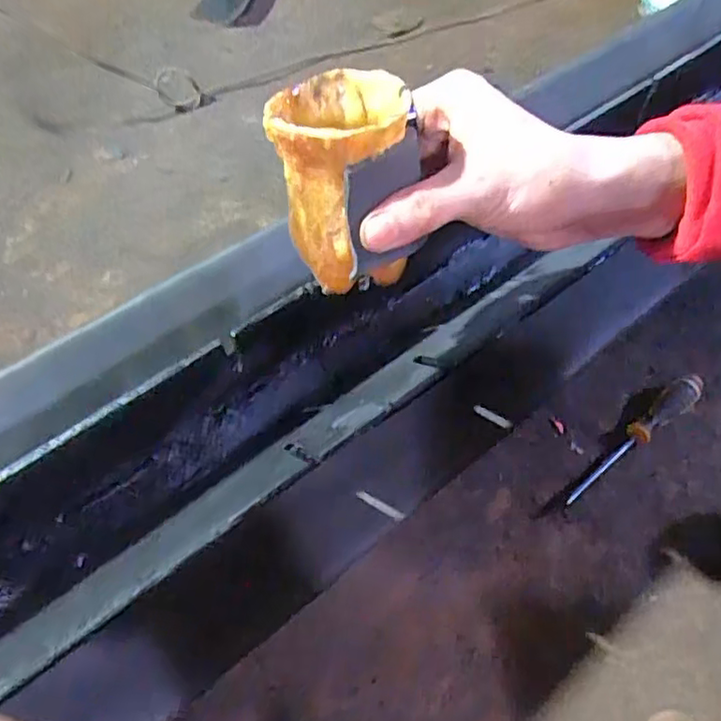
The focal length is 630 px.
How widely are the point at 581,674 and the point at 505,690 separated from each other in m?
0.072

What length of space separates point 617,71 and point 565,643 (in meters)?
0.524

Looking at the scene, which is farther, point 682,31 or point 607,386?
point 607,386

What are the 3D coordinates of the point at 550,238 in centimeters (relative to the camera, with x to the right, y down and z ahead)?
(9.2, -5.9, 30.6)

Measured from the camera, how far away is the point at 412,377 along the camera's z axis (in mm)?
380

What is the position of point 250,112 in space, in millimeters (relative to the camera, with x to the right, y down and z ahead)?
(-167, -377, 973)

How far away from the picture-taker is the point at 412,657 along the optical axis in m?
0.571

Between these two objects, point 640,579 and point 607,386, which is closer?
point 640,579

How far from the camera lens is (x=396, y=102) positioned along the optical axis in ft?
0.885

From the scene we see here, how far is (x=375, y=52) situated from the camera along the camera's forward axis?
1.257 meters

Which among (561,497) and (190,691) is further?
(561,497)

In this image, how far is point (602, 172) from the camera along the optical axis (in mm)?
282

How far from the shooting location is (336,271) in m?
0.289

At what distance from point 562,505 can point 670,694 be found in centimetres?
18.7

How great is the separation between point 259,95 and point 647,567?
0.869m

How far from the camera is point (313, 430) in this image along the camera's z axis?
0.373 m

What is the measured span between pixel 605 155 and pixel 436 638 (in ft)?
1.492

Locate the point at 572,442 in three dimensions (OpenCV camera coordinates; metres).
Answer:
(0.231, 0.089, 0.682)

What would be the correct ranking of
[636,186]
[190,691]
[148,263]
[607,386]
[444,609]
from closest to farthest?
[636,186]
[190,691]
[444,609]
[607,386]
[148,263]

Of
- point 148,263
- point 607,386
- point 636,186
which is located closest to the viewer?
point 636,186

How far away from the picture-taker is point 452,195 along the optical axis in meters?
0.266

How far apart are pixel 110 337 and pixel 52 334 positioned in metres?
0.461

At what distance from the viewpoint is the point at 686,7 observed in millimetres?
607
